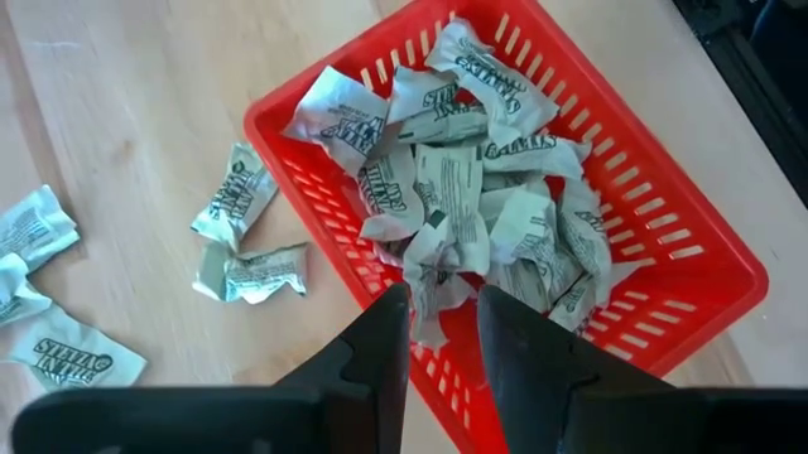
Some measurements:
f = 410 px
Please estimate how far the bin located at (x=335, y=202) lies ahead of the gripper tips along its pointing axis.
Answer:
Approx. 6.5 centimeters
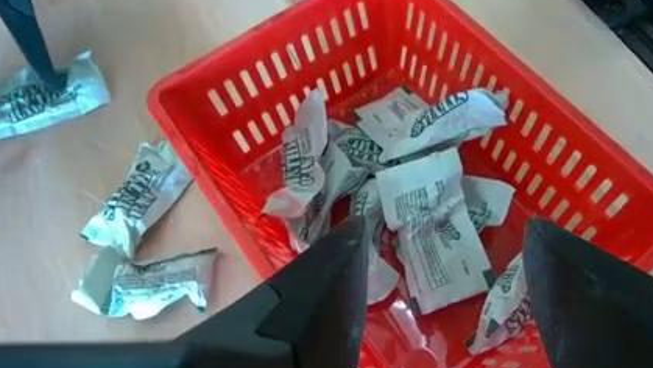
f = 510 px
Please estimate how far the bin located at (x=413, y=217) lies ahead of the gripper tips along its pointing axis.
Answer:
Approx. 7.0 centimeters
